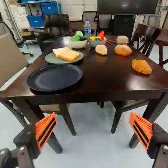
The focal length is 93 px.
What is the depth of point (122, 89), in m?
0.38
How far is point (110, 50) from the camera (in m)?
0.77
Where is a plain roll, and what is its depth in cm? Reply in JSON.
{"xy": [123, 50], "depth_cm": 66.1}
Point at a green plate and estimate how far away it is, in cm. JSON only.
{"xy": [52, 58], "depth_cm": 60.3}
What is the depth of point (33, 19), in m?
2.77
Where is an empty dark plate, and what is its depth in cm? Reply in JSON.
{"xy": [54, 77], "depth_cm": 44.0}
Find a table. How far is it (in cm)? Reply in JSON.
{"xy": [120, 83], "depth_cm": 41.1}
